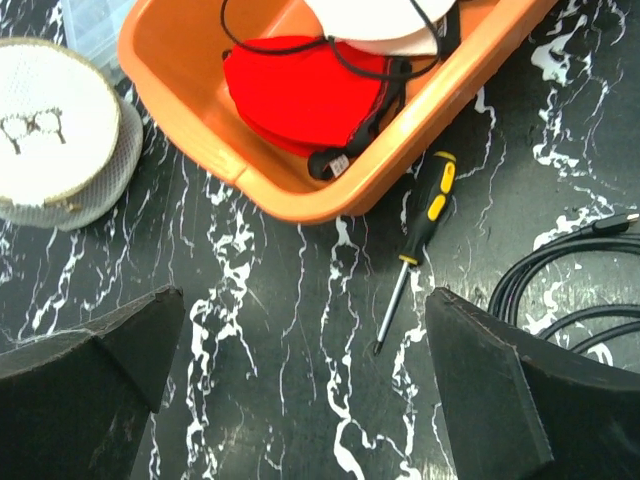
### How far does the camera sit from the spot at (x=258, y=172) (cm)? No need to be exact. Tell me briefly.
Approximately 27 cm.

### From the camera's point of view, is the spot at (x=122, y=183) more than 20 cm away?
yes

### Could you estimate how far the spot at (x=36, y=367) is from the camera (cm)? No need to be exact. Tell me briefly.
8 cm, roughly.

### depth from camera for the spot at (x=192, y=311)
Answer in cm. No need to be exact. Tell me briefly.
Around 40 cm.

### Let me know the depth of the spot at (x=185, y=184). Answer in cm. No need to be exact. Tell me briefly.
Approximately 44 cm.

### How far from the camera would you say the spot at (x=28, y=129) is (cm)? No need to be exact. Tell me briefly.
About 41 cm.

